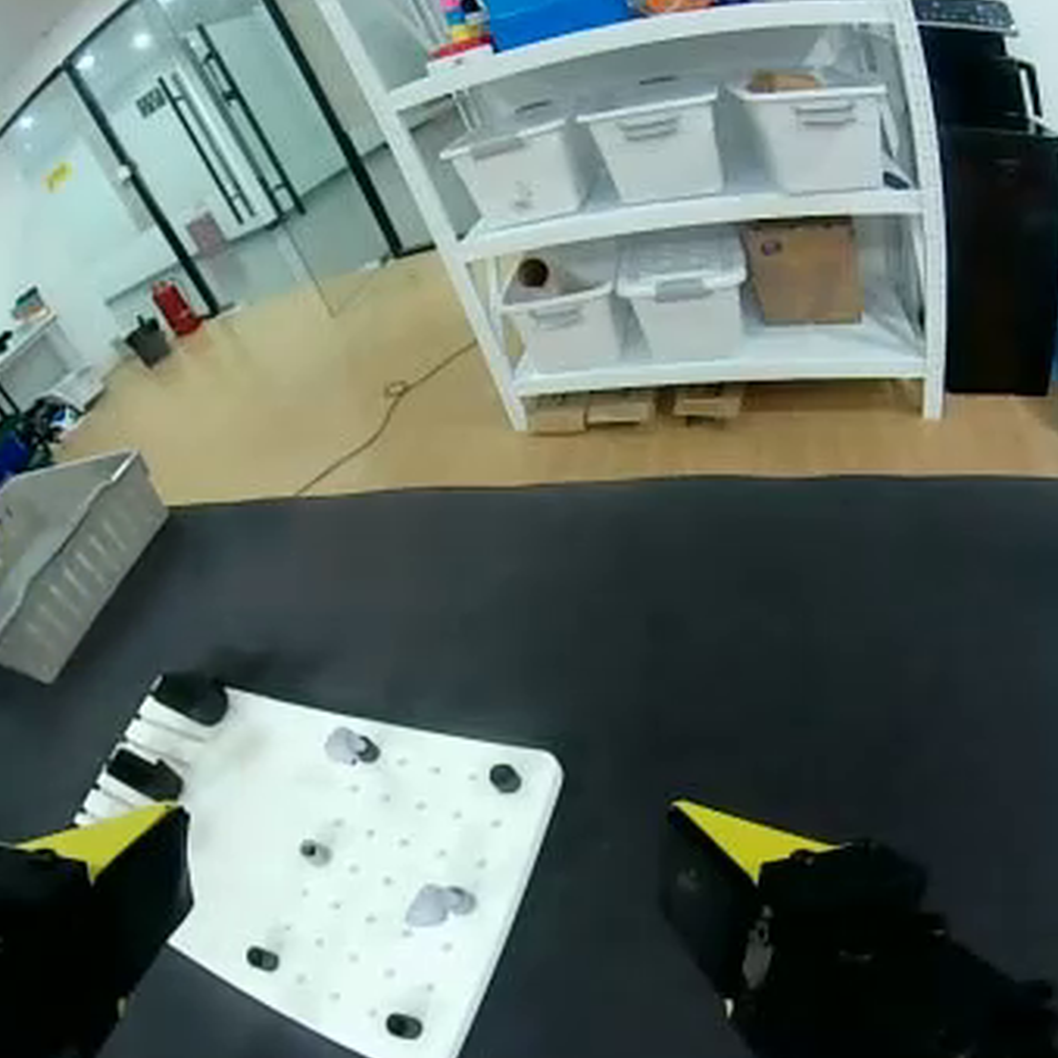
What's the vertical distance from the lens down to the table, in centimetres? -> ~27.3 centimeters
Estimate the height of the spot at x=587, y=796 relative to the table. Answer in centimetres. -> ~0.0 centimeters
